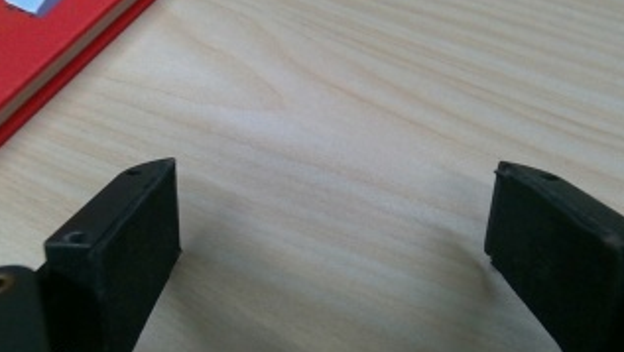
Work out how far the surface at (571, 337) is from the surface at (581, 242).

1.6 centimetres

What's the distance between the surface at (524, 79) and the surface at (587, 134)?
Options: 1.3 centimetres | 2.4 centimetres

2.4 centimetres

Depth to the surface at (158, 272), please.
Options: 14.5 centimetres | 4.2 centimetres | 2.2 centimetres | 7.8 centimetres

7.8 centimetres

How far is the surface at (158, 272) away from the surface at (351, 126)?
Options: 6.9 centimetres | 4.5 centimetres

6.9 centimetres

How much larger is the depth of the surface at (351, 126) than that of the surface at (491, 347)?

2.4 centimetres

